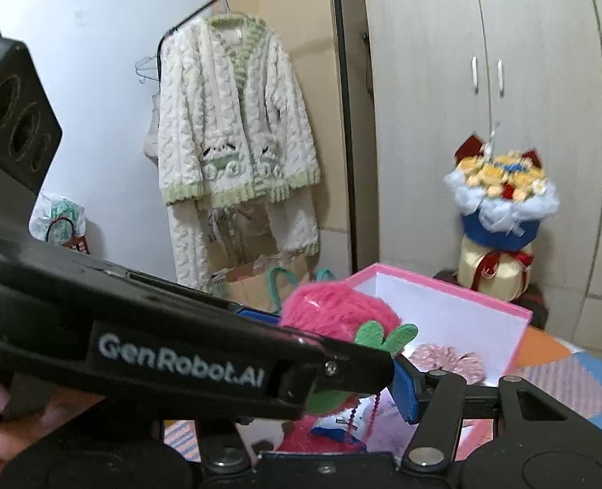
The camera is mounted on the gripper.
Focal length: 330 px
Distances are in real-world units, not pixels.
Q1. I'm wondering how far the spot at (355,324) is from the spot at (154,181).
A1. 156.0 centimetres

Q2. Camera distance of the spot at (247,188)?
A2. 104.9 centimetres

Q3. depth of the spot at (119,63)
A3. 119.8 centimetres

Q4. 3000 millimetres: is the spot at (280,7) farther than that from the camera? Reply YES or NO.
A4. NO

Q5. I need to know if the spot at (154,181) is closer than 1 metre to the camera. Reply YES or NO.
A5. NO

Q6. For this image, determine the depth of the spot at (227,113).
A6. 97.9 centimetres

